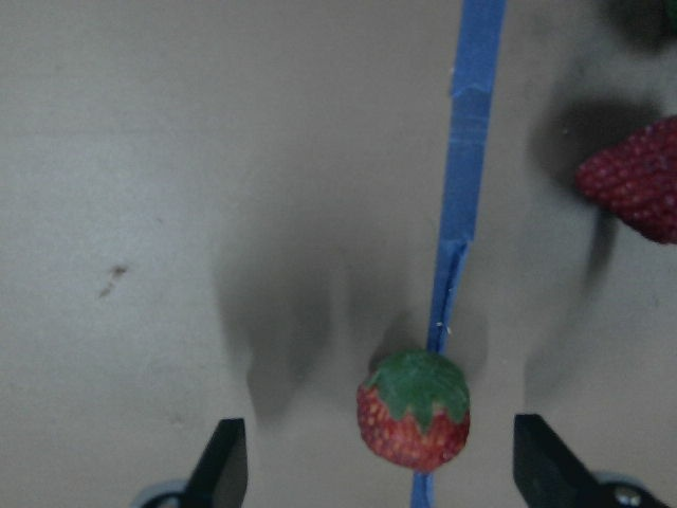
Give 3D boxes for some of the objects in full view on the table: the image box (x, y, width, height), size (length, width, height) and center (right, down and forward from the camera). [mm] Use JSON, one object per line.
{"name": "red strawberry", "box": [358, 350, 112, 123], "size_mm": [28, 26, 28], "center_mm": [20, 39, 137]}

